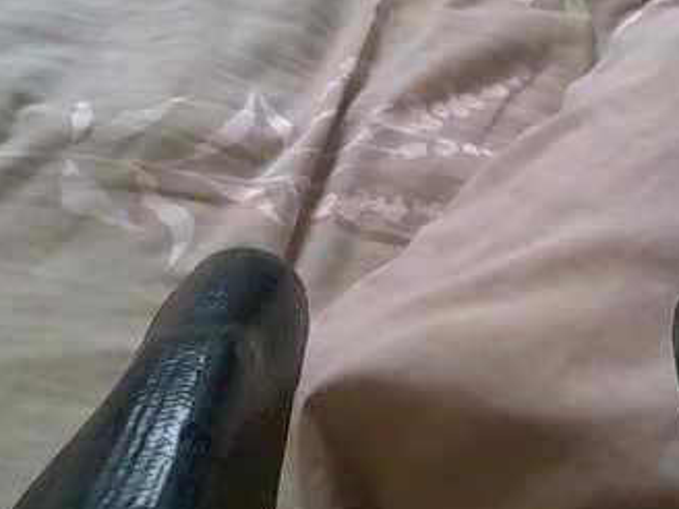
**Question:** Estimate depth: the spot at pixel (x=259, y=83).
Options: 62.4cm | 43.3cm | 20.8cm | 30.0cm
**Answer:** 43.3cm

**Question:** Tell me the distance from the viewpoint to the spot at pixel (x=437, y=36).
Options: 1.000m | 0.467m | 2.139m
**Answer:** 0.467m

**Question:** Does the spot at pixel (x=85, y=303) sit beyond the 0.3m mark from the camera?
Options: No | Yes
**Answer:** Yes

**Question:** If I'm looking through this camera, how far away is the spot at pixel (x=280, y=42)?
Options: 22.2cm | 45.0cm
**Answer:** 45.0cm

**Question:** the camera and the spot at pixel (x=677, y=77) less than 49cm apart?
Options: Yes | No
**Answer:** Yes

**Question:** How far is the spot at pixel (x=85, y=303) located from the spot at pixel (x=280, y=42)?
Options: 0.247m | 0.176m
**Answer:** 0.176m

